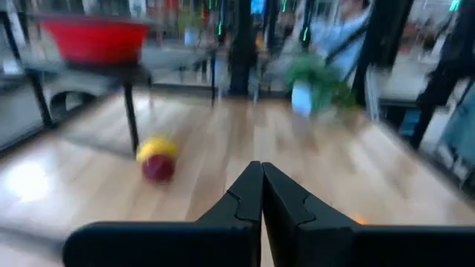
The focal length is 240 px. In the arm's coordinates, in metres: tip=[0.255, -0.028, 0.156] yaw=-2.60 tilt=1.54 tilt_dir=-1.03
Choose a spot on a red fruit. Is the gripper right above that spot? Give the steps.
Red fruit: at (159, 165)
Where the gripper would land: below the image
Error right in the image ≈ -0.114 m
Error up in the image ≈ 0.202 m
Image right, in the arm's axes = (cos(yaw), sin(yaw)) = (cos(-2.60), sin(-2.60)) = (-0.857, -0.516)
Image up, in the arm's axes = (-sin(yaw), cos(yaw)) = (0.516, -0.857)
Move = error right * image right + error up * image up = -0.114 * (-0.857, -0.516) + 0.202 * (0.516, -0.857) = (0.202, -0.114) m
New position = tip + move = (0.255, -0.028) + (0.202, -0.114) = (0.457, -0.142) m
Distance to move = sqrt(0.202^2 + (-0.114)^2) = 0.232 m
Lined up (within 0.02 m)? 0.232 >= 0.02, so no
